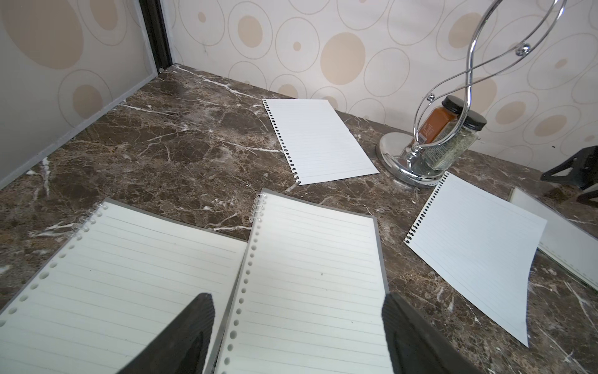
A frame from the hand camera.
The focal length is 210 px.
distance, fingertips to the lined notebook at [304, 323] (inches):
6.1
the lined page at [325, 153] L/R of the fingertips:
right
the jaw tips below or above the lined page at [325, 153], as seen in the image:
below
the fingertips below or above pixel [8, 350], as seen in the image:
above
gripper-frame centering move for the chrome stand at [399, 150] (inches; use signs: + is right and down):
(8.6, 1.9)
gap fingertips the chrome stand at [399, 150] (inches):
16.9
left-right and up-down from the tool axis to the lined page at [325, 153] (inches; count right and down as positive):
(2.2, 1.8)
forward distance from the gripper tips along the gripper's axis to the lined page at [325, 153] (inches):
13.2
